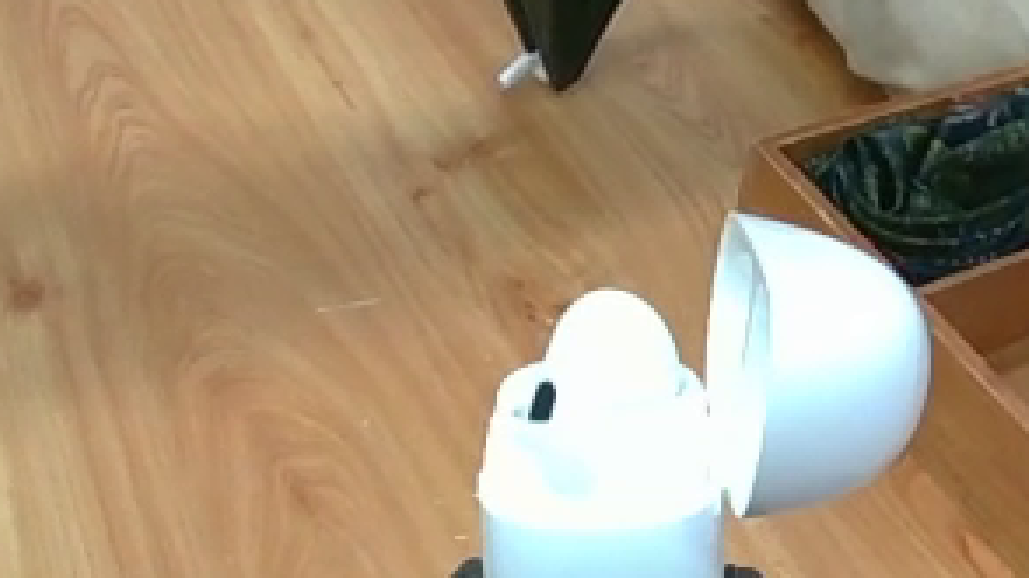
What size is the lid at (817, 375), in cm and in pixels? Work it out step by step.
Real size ≈ 2.3 cm
Edges: (817, 232), (817, 502)
Size in the image = 502 - 232 = 270 px
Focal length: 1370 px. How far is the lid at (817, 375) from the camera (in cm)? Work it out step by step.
Distance = focal length * real size / size in the image = 1370 * 2.3 / 270 = 11.7 cm
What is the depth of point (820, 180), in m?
0.477
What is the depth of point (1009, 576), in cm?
42.6
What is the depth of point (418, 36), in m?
0.579
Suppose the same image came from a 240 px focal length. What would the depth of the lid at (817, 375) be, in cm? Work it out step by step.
Distance = focal length * real size / size in the image = 240 * 2.3 / 270 = 2.0 cm
